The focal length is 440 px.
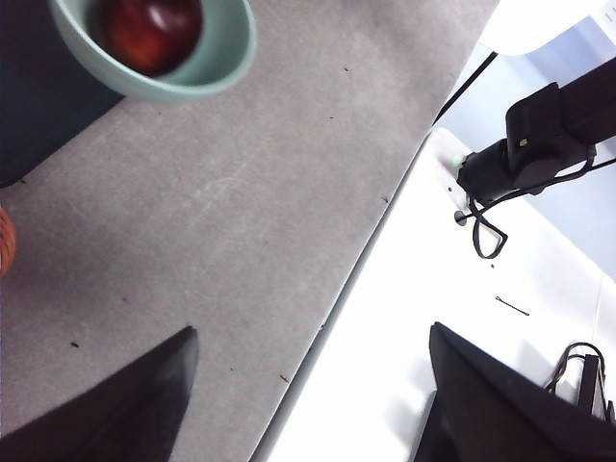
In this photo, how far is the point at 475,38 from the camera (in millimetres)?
668

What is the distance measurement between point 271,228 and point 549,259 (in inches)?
15.71

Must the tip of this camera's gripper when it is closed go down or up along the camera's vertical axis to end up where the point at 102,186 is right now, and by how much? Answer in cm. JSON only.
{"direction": "up", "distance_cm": 6.5}

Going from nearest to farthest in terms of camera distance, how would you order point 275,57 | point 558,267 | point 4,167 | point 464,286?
point 4,167 → point 275,57 → point 464,286 → point 558,267

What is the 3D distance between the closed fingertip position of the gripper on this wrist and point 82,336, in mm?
249

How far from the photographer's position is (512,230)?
56.8 centimetres

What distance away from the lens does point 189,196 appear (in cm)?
37.3

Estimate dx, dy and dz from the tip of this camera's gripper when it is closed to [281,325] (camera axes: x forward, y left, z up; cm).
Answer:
(25.7, 3.0, -5.2)

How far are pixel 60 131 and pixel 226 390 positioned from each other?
0.236 metres

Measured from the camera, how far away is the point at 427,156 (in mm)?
535

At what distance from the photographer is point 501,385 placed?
0.280 ft

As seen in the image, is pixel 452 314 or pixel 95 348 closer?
pixel 95 348

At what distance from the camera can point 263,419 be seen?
0.350 metres

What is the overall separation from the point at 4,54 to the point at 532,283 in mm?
593

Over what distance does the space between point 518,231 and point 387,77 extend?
26.1cm

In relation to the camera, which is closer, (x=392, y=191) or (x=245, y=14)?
(x=245, y=14)

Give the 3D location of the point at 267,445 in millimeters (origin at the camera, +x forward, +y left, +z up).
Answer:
(347, 38, -169)

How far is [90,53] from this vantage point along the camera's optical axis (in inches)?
9.76

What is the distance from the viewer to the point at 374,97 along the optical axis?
0.522 metres

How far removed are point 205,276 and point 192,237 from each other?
3.5cm

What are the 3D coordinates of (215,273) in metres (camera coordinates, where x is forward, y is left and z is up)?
(0.365, 0.084, -0.035)

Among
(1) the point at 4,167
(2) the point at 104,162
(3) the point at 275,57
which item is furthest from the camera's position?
(3) the point at 275,57

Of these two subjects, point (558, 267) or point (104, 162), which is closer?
point (104, 162)

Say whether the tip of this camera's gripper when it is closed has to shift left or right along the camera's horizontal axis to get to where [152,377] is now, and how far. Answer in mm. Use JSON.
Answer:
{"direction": "left", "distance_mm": 36}

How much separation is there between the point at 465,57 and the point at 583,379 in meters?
0.461

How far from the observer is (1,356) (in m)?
0.281

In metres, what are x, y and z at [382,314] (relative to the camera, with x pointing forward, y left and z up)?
(0.434, -0.067, -0.082)
